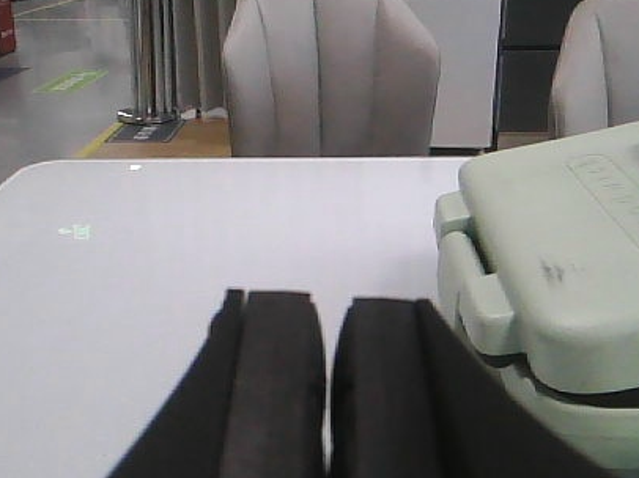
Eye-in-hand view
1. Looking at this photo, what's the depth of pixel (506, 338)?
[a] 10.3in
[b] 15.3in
b
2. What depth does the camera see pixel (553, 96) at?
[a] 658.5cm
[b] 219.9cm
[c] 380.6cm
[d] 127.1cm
d
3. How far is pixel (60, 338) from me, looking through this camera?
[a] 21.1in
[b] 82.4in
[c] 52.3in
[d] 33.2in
a
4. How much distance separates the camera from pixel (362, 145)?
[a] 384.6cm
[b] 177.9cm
b
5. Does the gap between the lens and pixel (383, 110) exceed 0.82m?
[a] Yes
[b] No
a
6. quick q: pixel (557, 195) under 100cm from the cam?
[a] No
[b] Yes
b
